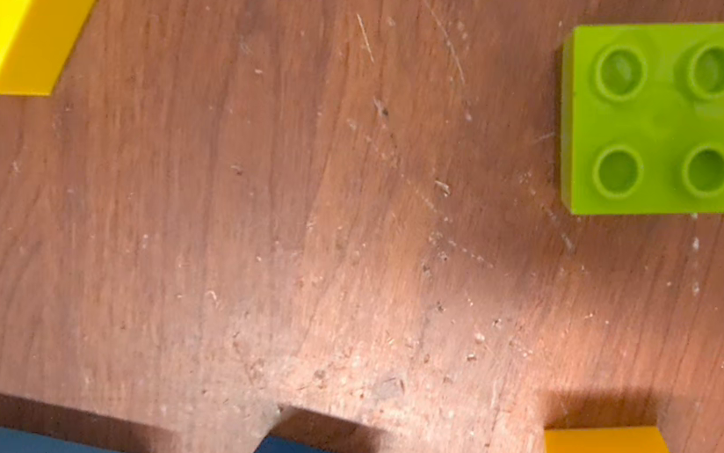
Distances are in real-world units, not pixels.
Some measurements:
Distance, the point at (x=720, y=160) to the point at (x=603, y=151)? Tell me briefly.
22 mm
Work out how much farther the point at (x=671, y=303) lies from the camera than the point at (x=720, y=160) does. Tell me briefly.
About 43 mm further away.
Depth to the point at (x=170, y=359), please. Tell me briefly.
176 mm or so.
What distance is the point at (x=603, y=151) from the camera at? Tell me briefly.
Its depth is about 99 mm.
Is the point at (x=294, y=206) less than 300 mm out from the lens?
yes
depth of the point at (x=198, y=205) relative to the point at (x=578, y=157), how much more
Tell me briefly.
Around 63 mm deeper.
